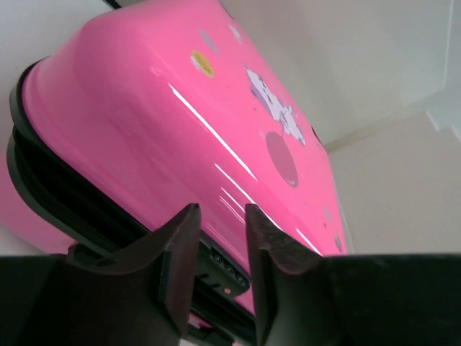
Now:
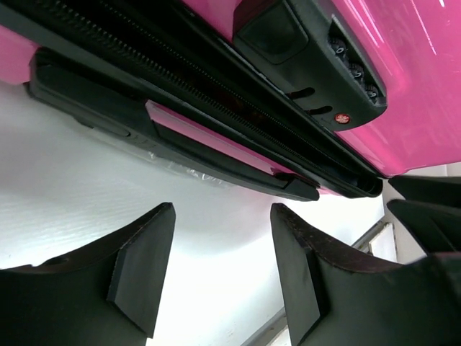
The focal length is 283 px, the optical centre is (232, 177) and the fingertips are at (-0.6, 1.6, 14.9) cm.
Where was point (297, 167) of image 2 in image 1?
[213, 323]
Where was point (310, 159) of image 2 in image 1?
[220, 318]
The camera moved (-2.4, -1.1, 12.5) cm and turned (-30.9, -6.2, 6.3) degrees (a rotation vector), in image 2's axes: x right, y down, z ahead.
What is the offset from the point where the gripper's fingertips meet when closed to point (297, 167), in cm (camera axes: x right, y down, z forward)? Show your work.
In image 1: (213, 323)
Lens distortion: small
With the camera's turn undone = (213, 323) rotated by (30.9, 6.2, -6.3) degrees = (251, 159)
Parallax in x = 251 − 297 = -46 px
Pixels from centre = 251 − 232 = 19 px
Depth = (focal length × move right − pixels from centre × move ahead) / parallax = (283 × (-2.4) − 19 × 12.5) / (-46) = (-679.2 − 237.5) / (-46) = -916.7 / (-46) = 19.9 cm
Right of the camera = (x − centre x) × depth / focal length = (297 − 232) × 19.9 / 283 = 4.6 cm
Down from the camera = (y − centre y) × depth / focal length = (167 − 177) × 19.9 / 283 = -0.7 cm
Offset = (right, down, depth) − fingertips = (4.6, -0.7, 19.9) − (-0.6, 1.6, 14.9) = (5.2, -2.3, 5.0) cm
Between the fingers? no
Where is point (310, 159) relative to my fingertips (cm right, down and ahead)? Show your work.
In image 1: (220, 318)
Lens distortion: small
With the camera's turn undone = (220, 318) rotated by (30.9, 6.2, -6.3) degrees = (257, 154)
Parallax in x = 257 − 310 = -53 px
Pixels from centre = 257 − 232 = 25 px
Depth = (focal length × move right − pixels from centre × move ahead) / parallax = (283 × (-2.4) − 25 × 12.5) / (-53) = (-679.2 − 312.5) / (-53) = -991.7 / (-53) = 18.7 cm
Right of the camera = (x − centre x) × depth / focal length = (310 − 232) × 18.7 / 283 = 5.2 cm
Down from the camera = (y − centre y) × depth / focal length = (159 − 177) × 18.7 / 283 = -1.2 cm
Offset = (right, down, depth) − fingertips = (5.2, -1.2, 18.7) − (-0.6, 1.6, 14.9) = (5.8, -2.8, 3.8) cm
Between the fingers? no
